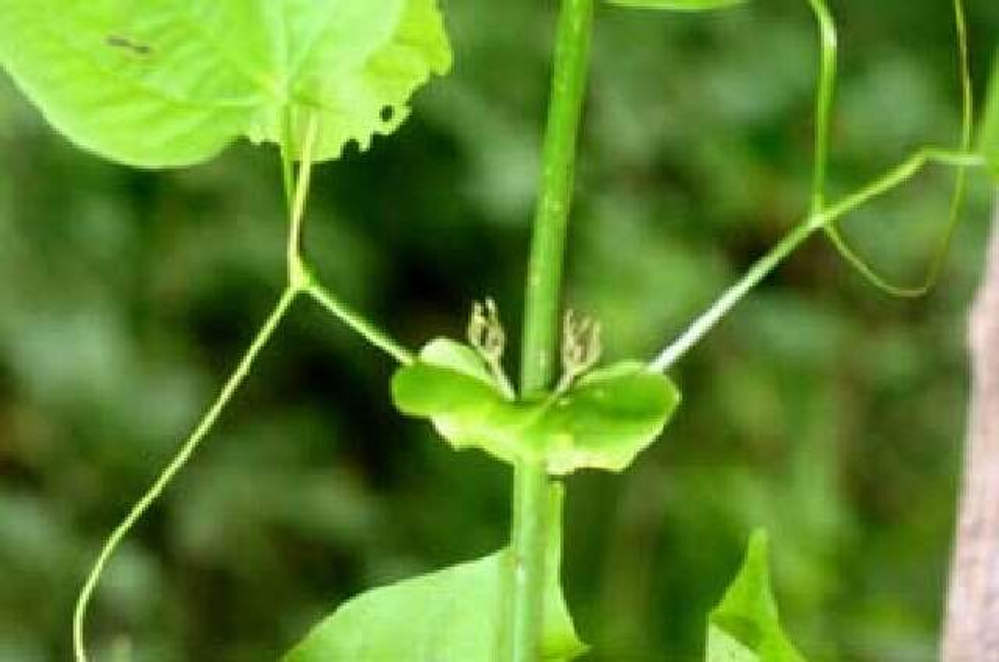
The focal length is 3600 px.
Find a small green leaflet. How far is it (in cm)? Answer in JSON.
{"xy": [536, 423], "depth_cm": 55.6}
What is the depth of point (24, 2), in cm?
56.1
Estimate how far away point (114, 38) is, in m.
0.562
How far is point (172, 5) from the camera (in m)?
0.561
